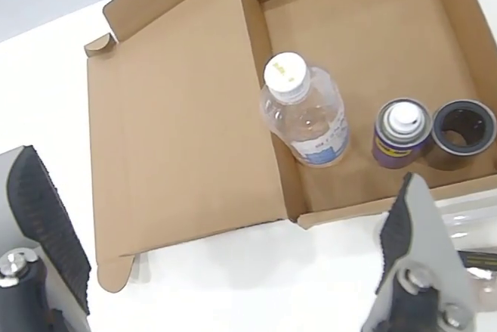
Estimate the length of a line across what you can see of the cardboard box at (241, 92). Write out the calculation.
Physical size ≈ 48.7 cm
Opposite edges: (91, 133), (487, 26)
Size in pixels = √((487 − 91)² + (133 − 26)²) = 410 px
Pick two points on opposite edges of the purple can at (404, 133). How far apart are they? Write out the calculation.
Physical size ≈ 4.2 cm
Opposite edges: (375, 130), (427, 137)
Size in pixels = √((427 − 375)² + (137 − 130)²) = 52 px
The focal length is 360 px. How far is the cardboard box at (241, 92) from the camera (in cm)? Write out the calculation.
Distance = focal length × physical size / size in pixels = 360 × 48.7 / 410 = 42.8 cm
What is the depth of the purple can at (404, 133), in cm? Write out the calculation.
Distance = focal length × physical size / size in pixels = 360 × 4.2 / 52 = 29.1 cm
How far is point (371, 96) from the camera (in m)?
0.407
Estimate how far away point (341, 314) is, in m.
0.374
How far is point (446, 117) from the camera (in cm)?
31.7
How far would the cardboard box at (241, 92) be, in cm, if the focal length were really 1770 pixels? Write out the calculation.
Distance = focal length × physical size / size in pixels = 1770 × 48.7 / 410 = 210.2 cm
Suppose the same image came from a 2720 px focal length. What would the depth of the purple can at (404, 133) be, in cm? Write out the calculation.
Distance = focal length × physical size / size in pixels = 2720 × 4.2 / 52 = 219.7 cm
